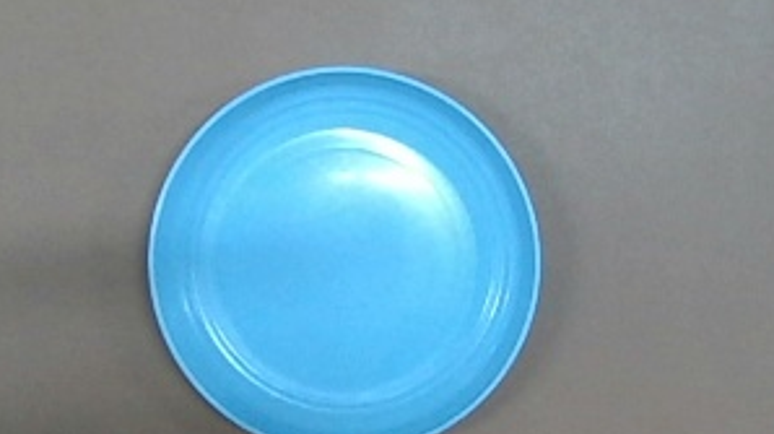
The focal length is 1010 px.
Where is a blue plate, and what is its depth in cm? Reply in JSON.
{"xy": [344, 232], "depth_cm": 52.3}
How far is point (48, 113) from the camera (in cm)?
51.6
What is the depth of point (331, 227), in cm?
52.3
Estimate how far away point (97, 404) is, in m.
0.540
